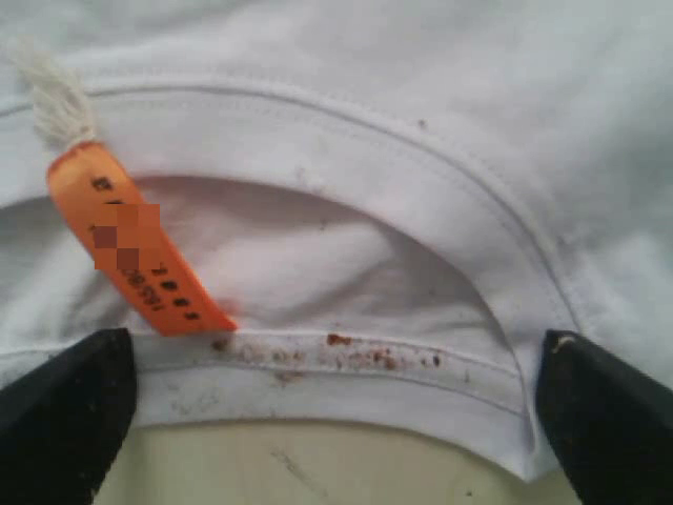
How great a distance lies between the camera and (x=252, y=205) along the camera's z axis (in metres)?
0.113

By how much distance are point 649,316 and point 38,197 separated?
13.9cm

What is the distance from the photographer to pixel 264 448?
0.432 ft

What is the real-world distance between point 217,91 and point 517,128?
0.064m

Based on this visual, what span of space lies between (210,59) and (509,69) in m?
0.061

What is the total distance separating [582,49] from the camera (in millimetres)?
107

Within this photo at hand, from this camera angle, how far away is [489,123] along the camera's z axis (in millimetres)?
110

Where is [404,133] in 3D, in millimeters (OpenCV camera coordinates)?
(15, -20, 110)

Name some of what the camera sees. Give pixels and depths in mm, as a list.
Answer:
- orange tag (130, 247): 102 mm

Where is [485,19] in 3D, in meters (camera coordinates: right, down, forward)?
(0.031, -0.043, 0.106)

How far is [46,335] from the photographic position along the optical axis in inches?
4.69

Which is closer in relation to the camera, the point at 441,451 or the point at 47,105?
the point at 47,105

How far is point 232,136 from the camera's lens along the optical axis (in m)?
0.109

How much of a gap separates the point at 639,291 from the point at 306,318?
0.256 feet

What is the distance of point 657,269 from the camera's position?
122 millimetres

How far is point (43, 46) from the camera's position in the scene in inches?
4.08
